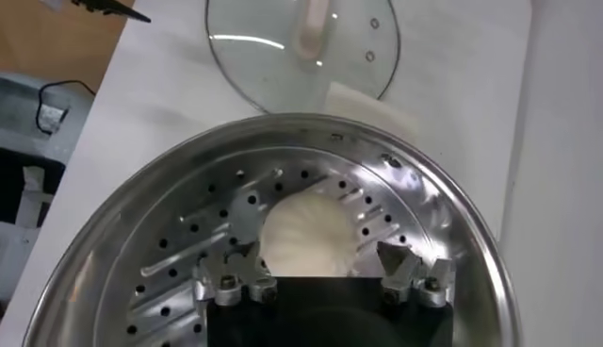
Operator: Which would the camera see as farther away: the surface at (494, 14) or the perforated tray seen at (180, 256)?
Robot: the surface at (494, 14)
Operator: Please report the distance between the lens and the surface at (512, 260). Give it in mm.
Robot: about 444mm
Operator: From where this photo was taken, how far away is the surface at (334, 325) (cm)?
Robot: about 12.6cm
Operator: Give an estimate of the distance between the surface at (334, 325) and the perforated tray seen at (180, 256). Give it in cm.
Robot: about 17.2cm
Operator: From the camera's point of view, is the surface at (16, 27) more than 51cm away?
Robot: yes
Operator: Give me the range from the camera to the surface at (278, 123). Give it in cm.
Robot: about 22.8cm
